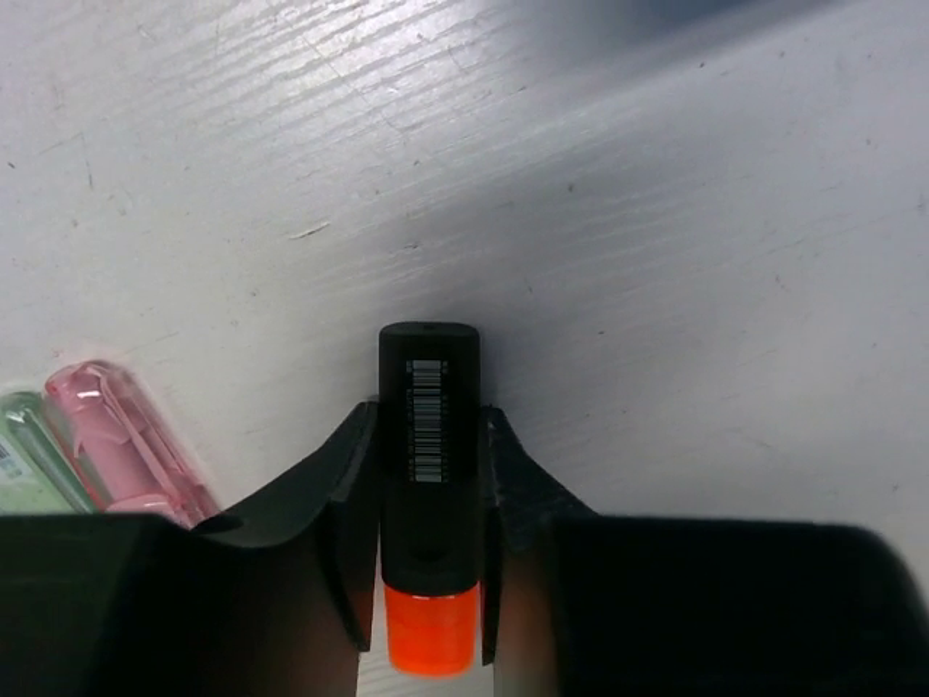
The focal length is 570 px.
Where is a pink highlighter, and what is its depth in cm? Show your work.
Position in the image: (131, 465)
Edge pixels: (81, 478), (163, 425)
Span in pixels = √((163 − 81)² + (478 − 425)²) = 98 px
Real span ≈ 2.4 cm
Depth = focal length × real span / span in pixels = 570 × 2.4 / 98 = 14.0 cm
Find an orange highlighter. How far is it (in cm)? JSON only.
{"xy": [430, 359], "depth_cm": 13.2}
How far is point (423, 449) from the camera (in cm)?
13.9
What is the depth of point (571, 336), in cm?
14.2
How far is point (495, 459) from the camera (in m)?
0.10
